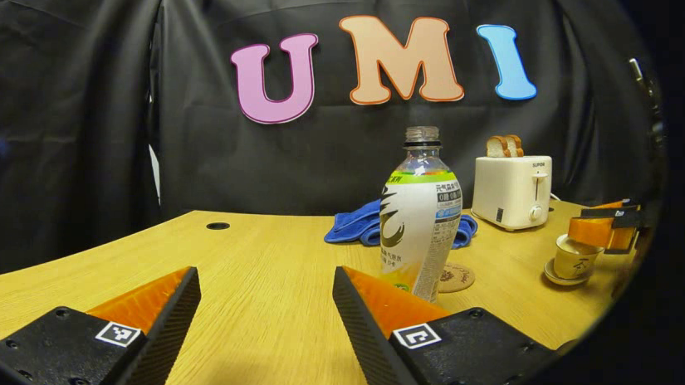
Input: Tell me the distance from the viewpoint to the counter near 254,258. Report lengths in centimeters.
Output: About 42.2 cm.
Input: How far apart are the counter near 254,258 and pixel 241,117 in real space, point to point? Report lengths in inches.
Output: About 20.7 in.
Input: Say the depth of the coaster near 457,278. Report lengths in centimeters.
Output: About 32.3 cm.
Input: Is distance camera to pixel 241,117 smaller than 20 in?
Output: No.
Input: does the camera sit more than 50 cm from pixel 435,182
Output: No.
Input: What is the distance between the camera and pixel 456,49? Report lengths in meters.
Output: About 0.699 m.
